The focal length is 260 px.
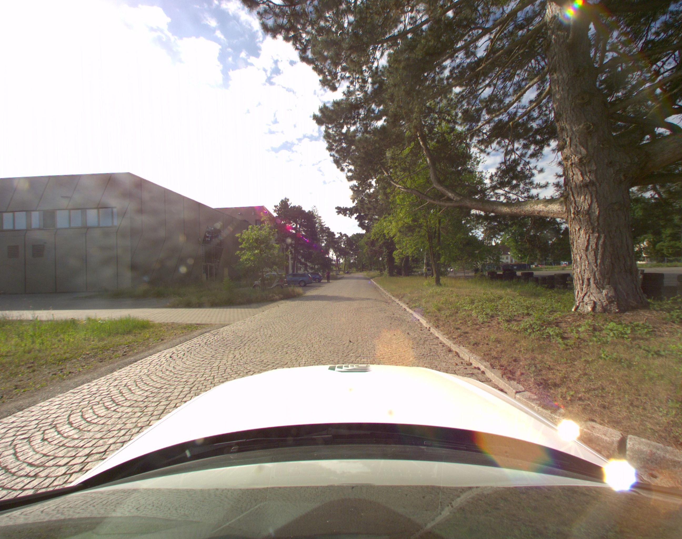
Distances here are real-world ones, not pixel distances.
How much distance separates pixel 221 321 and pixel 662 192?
13459 mm

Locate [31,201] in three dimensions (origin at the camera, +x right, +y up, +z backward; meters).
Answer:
(-26.85, 5.59, -21.84)

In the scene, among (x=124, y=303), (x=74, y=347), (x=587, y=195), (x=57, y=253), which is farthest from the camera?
(x=57, y=253)

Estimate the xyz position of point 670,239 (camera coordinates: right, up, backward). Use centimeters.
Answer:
(9553, 831, -7520)

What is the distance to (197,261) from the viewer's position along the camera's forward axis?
30365 mm

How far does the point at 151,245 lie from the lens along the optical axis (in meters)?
23.7

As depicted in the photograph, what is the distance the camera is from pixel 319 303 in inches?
484

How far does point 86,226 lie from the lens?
21.9 meters

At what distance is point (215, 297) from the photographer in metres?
12.8

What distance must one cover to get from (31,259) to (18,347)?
2558 centimetres

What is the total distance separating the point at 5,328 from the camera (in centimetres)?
699

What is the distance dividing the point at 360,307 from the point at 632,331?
7.52 m

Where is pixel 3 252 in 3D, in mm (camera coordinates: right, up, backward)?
(-29658, 1333, -22130)

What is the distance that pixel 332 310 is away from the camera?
9678mm

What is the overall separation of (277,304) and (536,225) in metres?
11.9

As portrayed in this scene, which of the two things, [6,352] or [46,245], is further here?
[46,245]

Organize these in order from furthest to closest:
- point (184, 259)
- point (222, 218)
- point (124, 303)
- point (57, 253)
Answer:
1. point (222, 218)
2. point (184, 259)
3. point (57, 253)
4. point (124, 303)

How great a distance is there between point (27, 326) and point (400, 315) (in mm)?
10962

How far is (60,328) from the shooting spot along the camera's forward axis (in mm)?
6953

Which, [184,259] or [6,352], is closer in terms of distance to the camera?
[6,352]

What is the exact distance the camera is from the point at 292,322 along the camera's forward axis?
7.61 m

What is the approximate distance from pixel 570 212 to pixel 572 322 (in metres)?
2.28

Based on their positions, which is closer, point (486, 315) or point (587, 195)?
point (587, 195)
